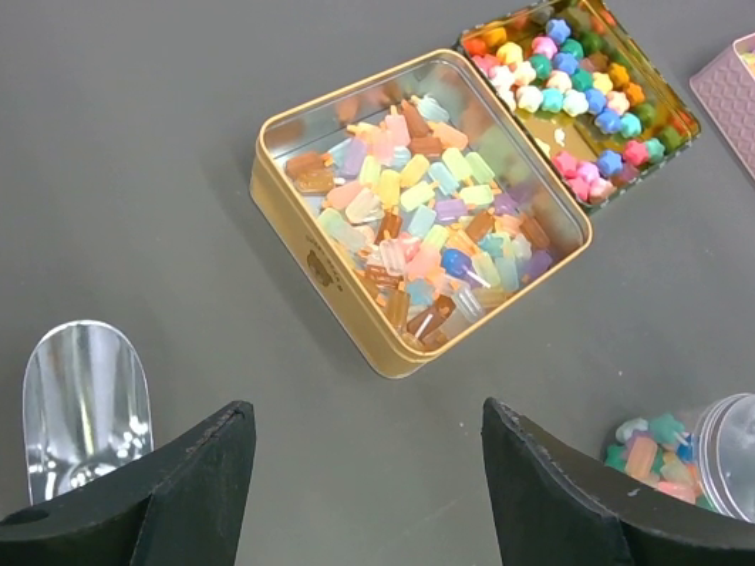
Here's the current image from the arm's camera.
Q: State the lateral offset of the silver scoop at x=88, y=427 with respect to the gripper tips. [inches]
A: left: 5.6
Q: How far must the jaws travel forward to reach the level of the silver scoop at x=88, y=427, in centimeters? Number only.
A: 6.6
